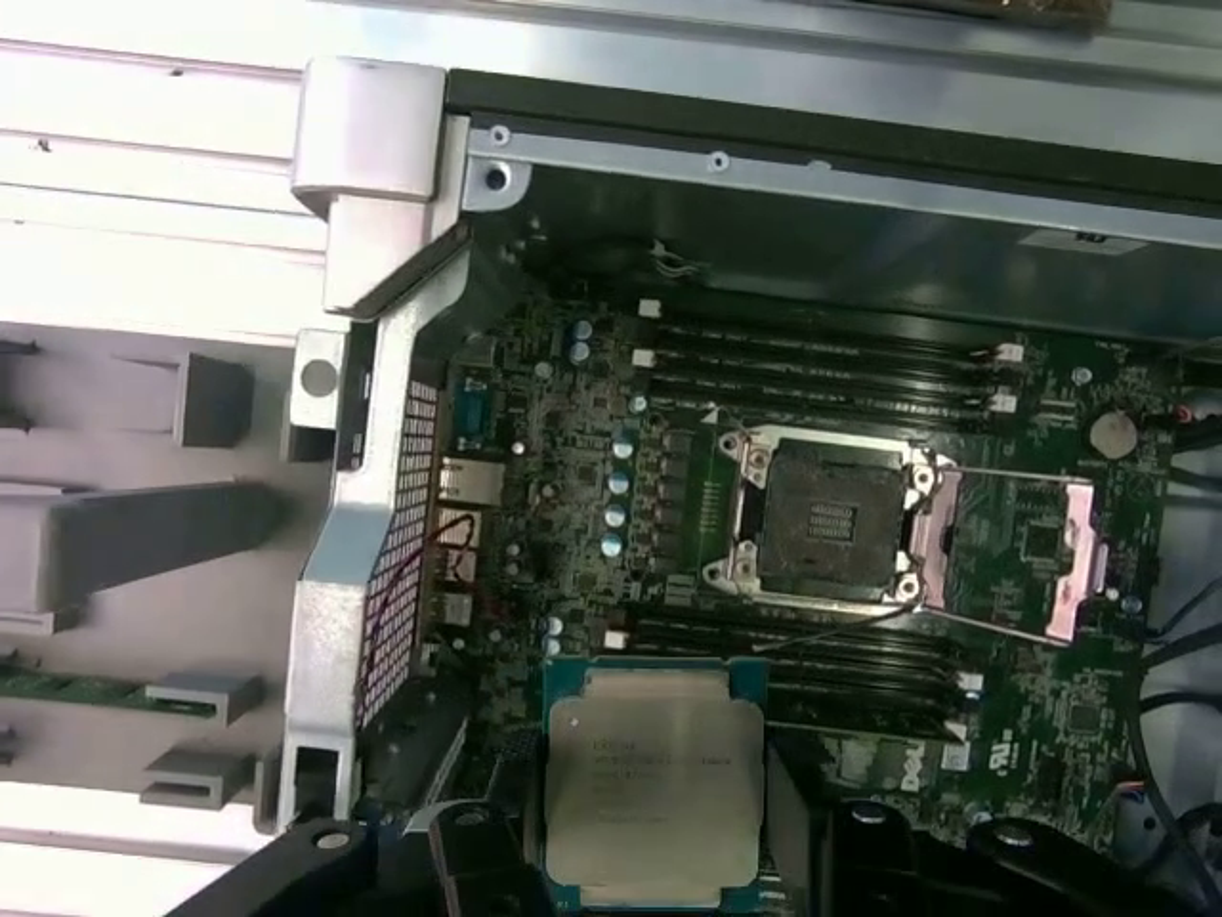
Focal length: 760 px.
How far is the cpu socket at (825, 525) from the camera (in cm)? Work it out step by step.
Real size ≈ 7.5 cm
Endpoints: (816, 607), (836, 432)
Apparent size = √((836 - 816)² + (607 - 432)²) = 176 px
Distance from the camera = focal length × real size / apparent size = 760 × 7.5 / 176 = 32.4 cm
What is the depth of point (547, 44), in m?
0.335
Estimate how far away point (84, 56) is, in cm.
33.5
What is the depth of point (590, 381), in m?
0.324
